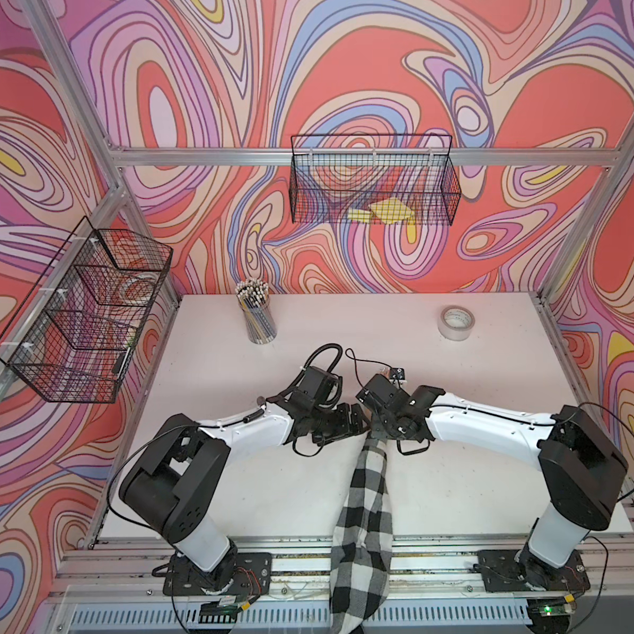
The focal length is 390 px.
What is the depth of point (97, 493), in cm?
87.7
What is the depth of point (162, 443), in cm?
47.9
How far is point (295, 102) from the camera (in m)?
0.85
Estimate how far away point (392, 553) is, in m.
0.78
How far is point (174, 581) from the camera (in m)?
0.74
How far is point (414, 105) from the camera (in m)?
0.86
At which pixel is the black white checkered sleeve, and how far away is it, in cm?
(361, 553), 72.9 cm
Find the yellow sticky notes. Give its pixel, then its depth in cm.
(390, 210), 92.6 cm
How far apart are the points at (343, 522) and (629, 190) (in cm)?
99.9
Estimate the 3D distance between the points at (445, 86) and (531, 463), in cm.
77.1
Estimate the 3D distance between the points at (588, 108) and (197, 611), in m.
1.29
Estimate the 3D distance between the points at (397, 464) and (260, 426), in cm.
42.7
